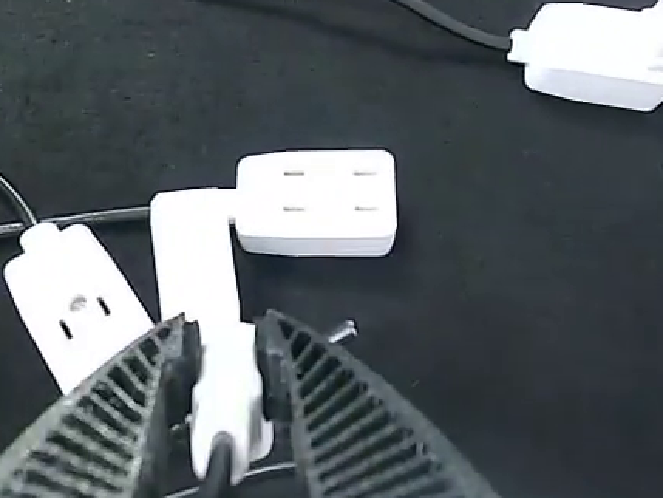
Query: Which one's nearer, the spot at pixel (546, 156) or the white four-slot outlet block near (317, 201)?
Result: In the comparison between the spot at pixel (546, 156) and the white four-slot outlet block near (317, 201), the closer to the camera is the white four-slot outlet block near (317, 201).
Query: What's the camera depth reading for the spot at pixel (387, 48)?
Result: The photo places the spot at pixel (387, 48) at a depth of 25.9 cm.
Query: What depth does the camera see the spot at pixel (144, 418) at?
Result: The camera's distance to the spot at pixel (144, 418) comes out to 10.2 cm.
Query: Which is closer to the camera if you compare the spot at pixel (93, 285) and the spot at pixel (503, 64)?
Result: From the camera's viewpoint, the closer of the spot at pixel (93, 285) and the spot at pixel (503, 64) is the spot at pixel (93, 285).
